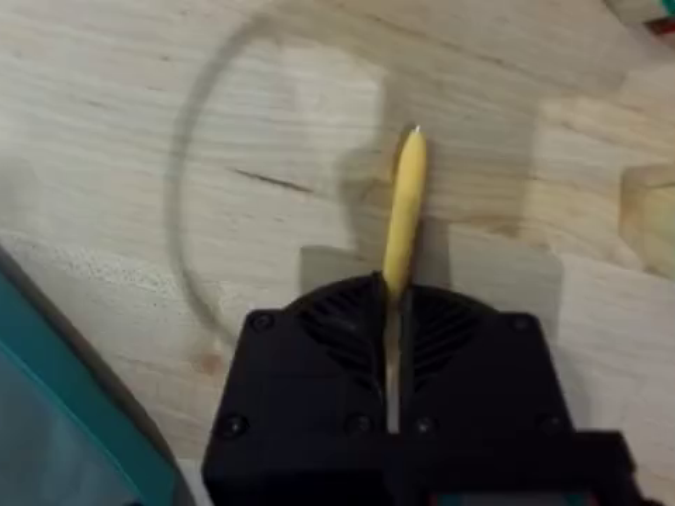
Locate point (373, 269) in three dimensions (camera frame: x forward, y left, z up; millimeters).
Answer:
(209, -15, -7)

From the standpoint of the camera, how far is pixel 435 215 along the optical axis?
200 mm

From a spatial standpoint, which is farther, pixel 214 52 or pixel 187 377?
pixel 187 377

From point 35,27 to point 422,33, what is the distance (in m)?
0.135

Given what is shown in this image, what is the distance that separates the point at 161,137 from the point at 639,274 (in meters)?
0.197

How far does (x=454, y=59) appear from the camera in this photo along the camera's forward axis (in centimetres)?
18.1

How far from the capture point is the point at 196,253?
21.2 cm

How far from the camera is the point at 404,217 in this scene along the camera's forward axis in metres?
0.193

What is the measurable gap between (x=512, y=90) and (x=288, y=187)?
91 millimetres

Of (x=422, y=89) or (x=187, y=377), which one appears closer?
(x=422, y=89)

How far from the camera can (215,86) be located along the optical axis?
7.50 inches

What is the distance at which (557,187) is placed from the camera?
0.633ft

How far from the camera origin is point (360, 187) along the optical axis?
0.651 feet

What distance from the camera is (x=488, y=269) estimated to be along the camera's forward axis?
0.205 meters

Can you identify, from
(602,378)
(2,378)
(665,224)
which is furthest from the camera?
(602,378)

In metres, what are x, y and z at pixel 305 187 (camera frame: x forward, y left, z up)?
(0.200, 0.012, 0.025)

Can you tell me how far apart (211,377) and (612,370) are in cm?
17.5

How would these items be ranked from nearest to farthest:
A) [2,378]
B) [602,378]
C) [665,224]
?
[665,224] → [2,378] → [602,378]

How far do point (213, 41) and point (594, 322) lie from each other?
186mm

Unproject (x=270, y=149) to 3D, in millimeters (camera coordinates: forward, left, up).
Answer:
(196, 25, 39)

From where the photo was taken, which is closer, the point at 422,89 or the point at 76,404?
the point at 422,89

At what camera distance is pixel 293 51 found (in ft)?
0.606

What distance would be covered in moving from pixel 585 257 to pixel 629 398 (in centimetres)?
7.2
